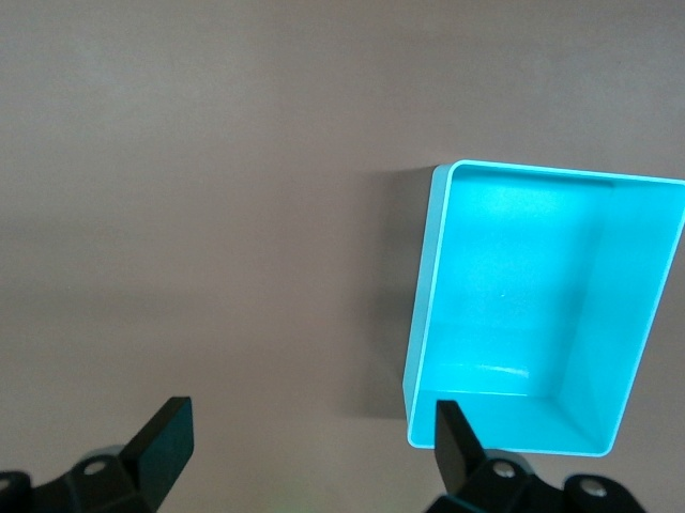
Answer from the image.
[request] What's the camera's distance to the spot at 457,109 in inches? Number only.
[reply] 18.4
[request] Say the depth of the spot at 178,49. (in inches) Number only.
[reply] 17.4
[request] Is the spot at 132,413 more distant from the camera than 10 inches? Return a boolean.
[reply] true
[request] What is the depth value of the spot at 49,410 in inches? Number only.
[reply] 21.9
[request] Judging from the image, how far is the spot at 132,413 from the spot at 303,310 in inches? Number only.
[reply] 11.0
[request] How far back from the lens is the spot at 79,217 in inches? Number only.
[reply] 19.2
